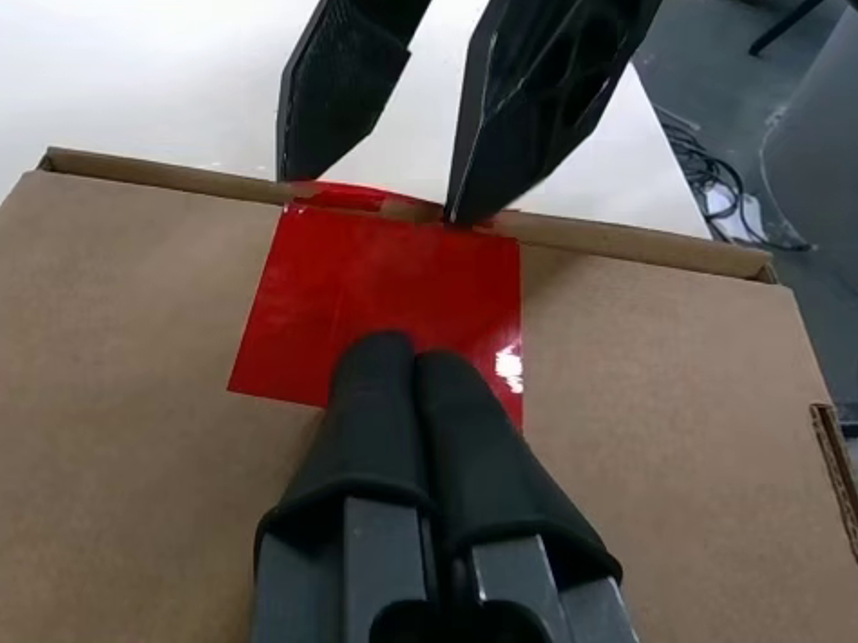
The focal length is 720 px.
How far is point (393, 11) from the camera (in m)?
0.181
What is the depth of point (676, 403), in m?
0.114
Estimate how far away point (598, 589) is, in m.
0.061
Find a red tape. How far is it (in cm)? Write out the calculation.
Location: (346, 276)
Opposite edges: (256, 296), (519, 336)
Span in the image = sqrt((519 - 256)^2 + (336 - 296)^2) = 266 px
Physical span ≈ 4.5 cm
Depth = focal length * physical span / span in the image = 720 * 4.5 / 266 = 12.2 cm
